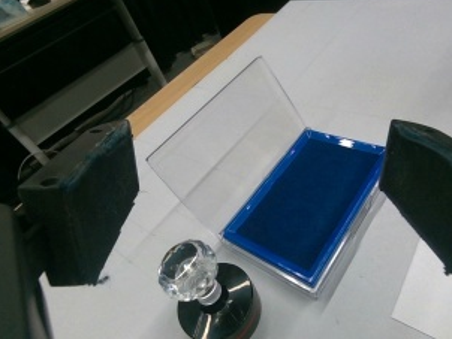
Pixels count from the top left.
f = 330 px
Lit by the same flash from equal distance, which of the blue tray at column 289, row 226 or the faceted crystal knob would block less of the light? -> the faceted crystal knob
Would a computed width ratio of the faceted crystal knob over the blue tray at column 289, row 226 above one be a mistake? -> yes
